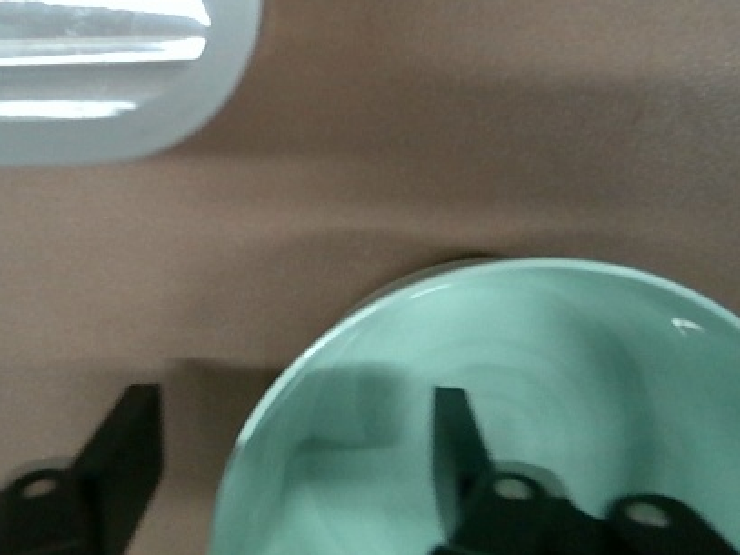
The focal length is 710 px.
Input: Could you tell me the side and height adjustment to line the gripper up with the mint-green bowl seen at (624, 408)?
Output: right: 0.079 metres; up: 0.007 metres
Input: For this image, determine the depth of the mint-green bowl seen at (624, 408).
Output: 0.169 metres
